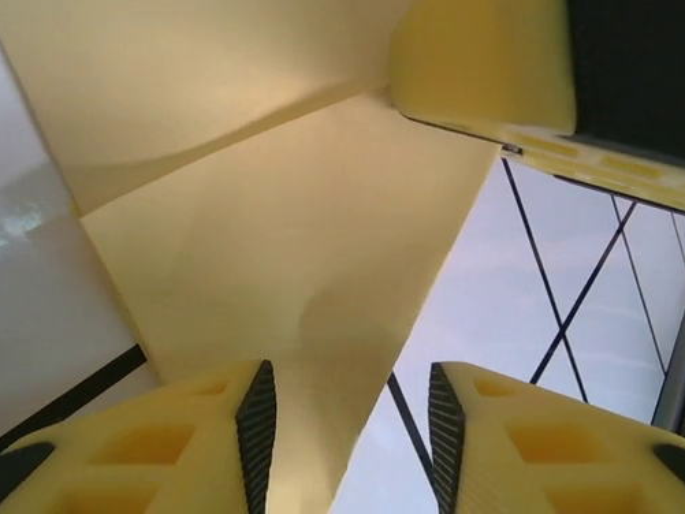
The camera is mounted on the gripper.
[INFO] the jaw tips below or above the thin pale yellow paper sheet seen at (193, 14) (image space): Below
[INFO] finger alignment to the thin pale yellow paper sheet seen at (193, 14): Left: 4 cm, up: 5 cm
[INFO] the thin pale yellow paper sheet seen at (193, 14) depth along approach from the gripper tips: 6 cm
